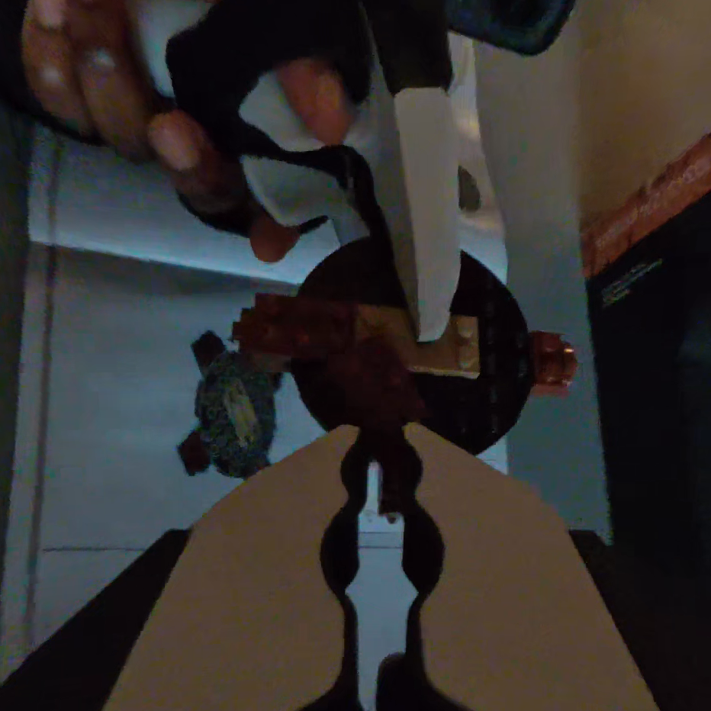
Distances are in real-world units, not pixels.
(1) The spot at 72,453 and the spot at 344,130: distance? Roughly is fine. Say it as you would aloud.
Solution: Twelve centimetres
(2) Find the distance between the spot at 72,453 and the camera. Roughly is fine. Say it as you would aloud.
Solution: Nineteen centimetres
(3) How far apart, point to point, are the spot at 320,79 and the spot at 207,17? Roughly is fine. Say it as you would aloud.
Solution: Four centimetres
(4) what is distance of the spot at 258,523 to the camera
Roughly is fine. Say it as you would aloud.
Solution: Nine centimetres
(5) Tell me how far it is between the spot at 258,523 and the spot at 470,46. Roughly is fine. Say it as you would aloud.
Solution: Thirty centimetres
